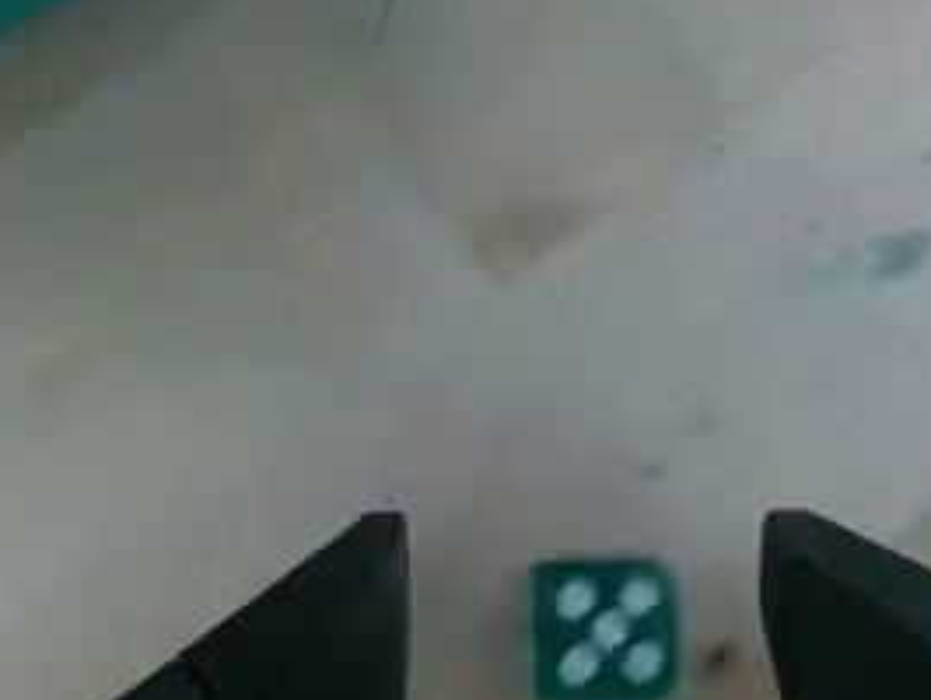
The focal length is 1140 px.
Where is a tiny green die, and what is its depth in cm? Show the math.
Position in the image: (600, 600)
Edges: (533, 633), (677, 633)
Size in the image = 677 − 533 = 144 px
Actual size ≈ 1.5 cm
Distance from the camera = focal length × actual size ÷ size in the image = 1140 × 1.5 ÷ 144 = 11.9 cm
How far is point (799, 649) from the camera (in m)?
0.096
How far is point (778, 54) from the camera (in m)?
0.131
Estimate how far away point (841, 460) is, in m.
0.121
